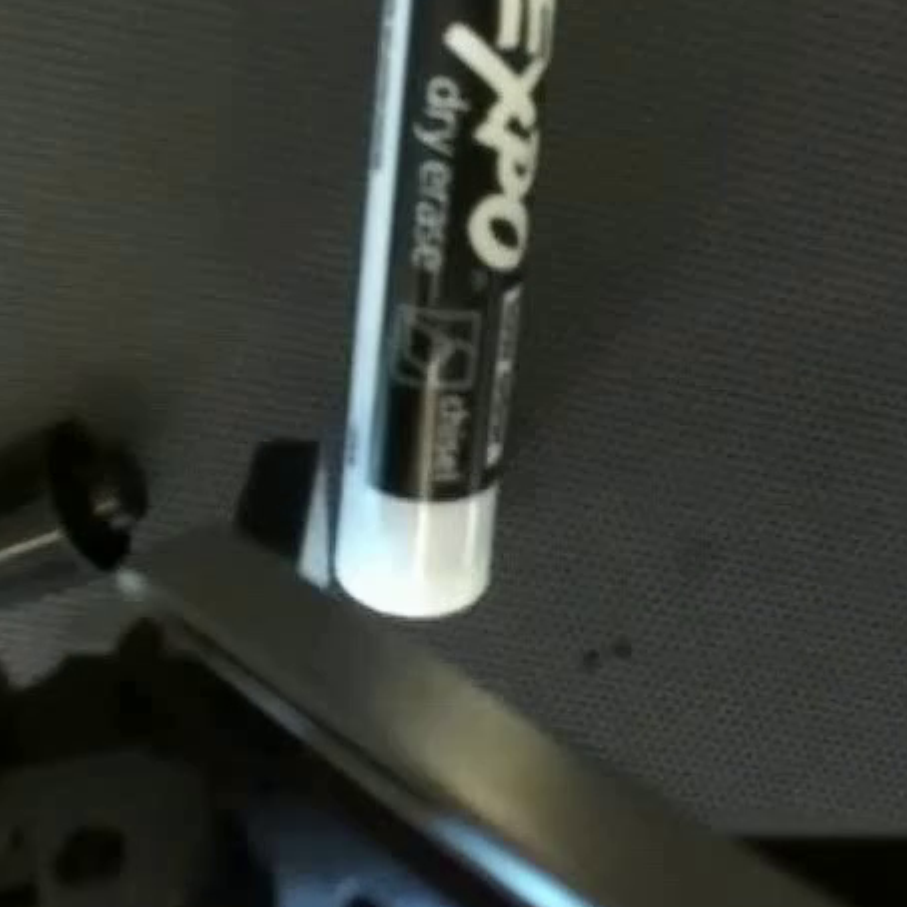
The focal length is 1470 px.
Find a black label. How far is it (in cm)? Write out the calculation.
Position in the image: (480, 8)
Opposite edges: (391, 201), (530, 216)
Apparent size = sqrt((530 - 391)^2 + (216 - 201)^2) = 140 px
Actual size: about 1.5 cm
Depth = focal length * actual size / apparent size = 1470 * 1.5 / 140 = 15.8 cm
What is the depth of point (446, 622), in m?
0.192
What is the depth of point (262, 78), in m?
0.162
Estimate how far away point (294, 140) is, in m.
0.164
